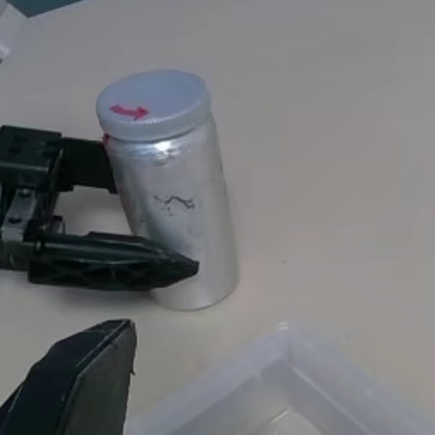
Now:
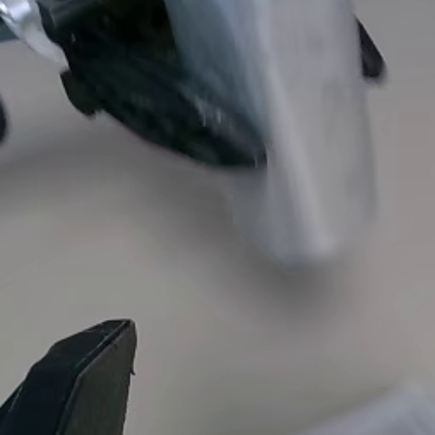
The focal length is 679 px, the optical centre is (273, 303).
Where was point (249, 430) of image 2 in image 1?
hidden
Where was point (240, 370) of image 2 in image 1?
hidden
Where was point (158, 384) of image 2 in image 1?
hidden
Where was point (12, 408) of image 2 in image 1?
on the gripper
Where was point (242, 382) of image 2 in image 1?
hidden
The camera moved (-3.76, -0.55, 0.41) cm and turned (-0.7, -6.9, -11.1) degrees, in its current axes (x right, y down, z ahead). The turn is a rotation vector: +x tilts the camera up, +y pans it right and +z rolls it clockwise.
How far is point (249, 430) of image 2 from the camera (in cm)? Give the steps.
Same point in image 1: hidden, so can't triangulate
Depth: about 30.9 cm
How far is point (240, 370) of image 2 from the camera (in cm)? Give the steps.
Same point in image 1: hidden, so can't triangulate
Depth: about 33.0 cm
